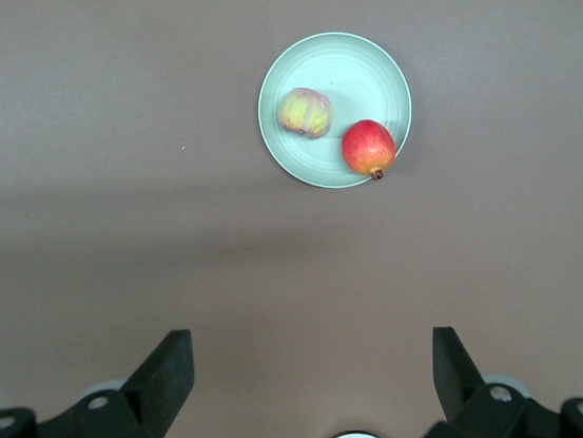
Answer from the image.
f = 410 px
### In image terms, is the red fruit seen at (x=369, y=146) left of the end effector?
no

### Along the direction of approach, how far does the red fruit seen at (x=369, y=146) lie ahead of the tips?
40.7 cm ahead.

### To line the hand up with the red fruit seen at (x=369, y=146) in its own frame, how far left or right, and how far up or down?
Go 5.5 cm right and 7.0 cm up.

